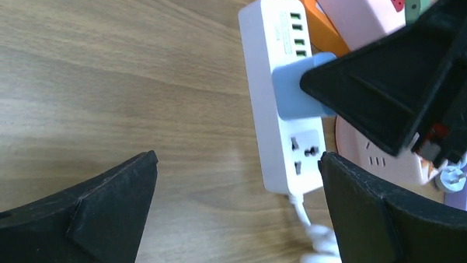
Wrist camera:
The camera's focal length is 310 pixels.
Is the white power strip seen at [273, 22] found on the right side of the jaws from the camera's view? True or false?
True

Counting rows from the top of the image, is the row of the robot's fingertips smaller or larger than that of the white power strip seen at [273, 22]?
Larger

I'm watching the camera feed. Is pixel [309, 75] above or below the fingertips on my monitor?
Above

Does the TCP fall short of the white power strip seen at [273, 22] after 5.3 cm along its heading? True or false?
True

